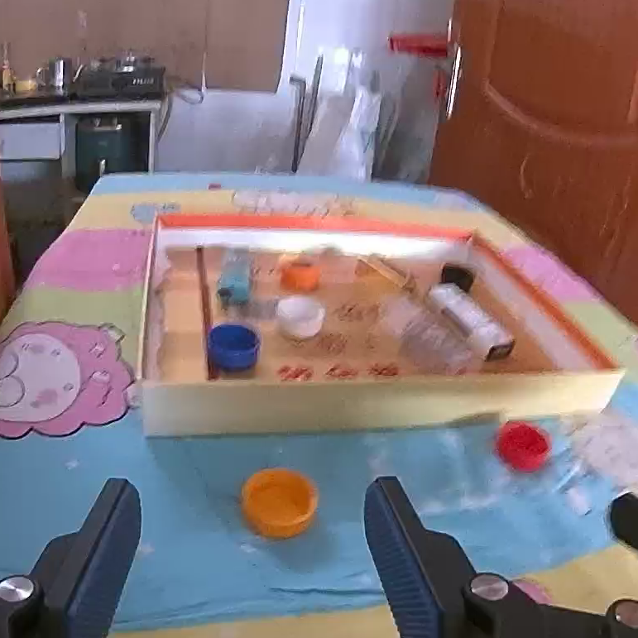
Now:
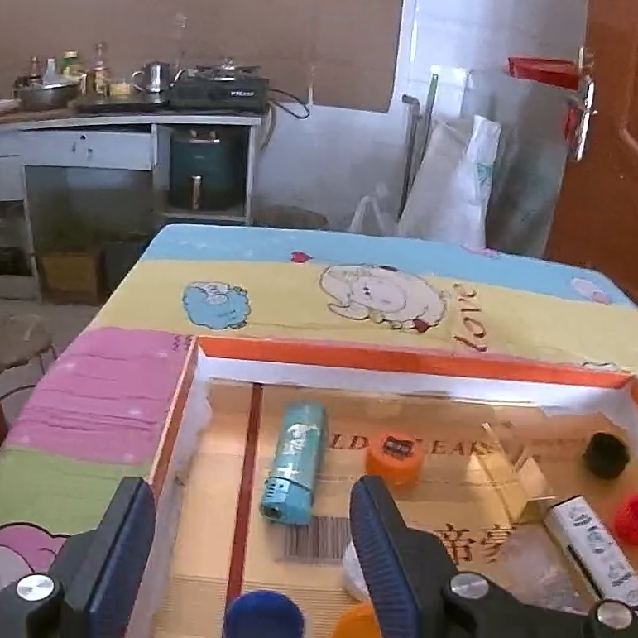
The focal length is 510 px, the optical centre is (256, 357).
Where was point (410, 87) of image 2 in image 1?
[298, 68]
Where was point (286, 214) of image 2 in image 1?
hidden
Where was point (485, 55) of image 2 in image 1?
[367, 35]
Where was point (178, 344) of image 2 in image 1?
[135, 233]
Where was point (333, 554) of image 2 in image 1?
[269, 315]
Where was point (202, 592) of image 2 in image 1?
[186, 336]
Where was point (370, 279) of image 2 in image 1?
[270, 196]
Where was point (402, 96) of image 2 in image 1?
[290, 77]
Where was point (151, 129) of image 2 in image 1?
[59, 119]
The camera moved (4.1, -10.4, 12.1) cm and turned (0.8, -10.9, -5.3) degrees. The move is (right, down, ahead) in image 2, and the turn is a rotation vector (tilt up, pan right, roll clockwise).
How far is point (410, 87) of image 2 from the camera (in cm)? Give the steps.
Same point in image 1: (298, 68)
Lens distortion: too large to triangulate
Depth by eye ≈ 182.1 cm
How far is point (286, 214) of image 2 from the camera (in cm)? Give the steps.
Same point in image 1: hidden, so can't triangulate
Depth by eye ≈ 202.3 cm
